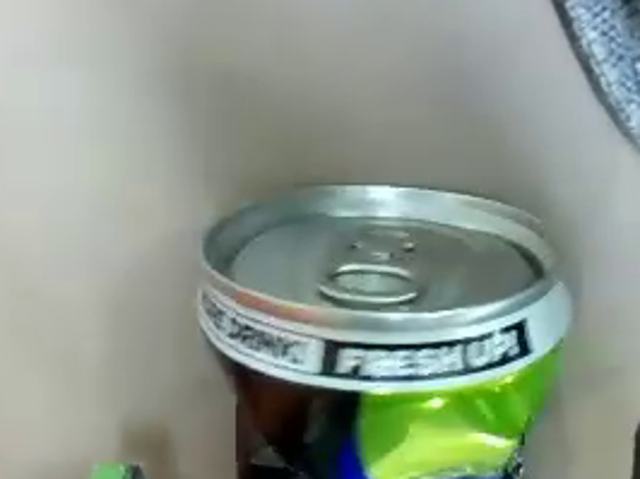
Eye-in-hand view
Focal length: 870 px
**Question:** which is deeper the spot at (492, 275) or the spot at (542, 97)
Format: JSON
**Answer:** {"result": "spot at (542, 97)"}

**Question:** Which of the two, the spot at (578, 71) or the spot at (378, 391), is further from the camera? Format: JSON
**Answer:** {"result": "spot at (578, 71)"}

**Question:** Give the depth of the spot at (143, 460) relative to the camera. (in centimeters) Format: JSON
**Answer:** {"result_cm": 17}

**Question:** How far into the scene is the spot at (400, 330), counting from the camera? (in centimeters) Format: JSON
**Answer:** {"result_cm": 11}

**Question:** distance the spot at (378, 391) and the spot at (578, 71)
(in centimeters) Format: JSON
**Answer:** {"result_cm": 7}

**Question:** Between the spot at (554, 395) and the spot at (492, 275), how far is it? (in centimeters) Format: JSON
**Answer:** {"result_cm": 6}

**Question:** In this picture, how far from the camera is the spot at (554, 395)? (in centimeters) Format: JSON
**Answer:** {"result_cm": 17}

**Question:** How distant is the spot at (400, 330) from the spot at (542, 97)? (in centimeters) Format: JSON
**Answer:** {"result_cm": 6}

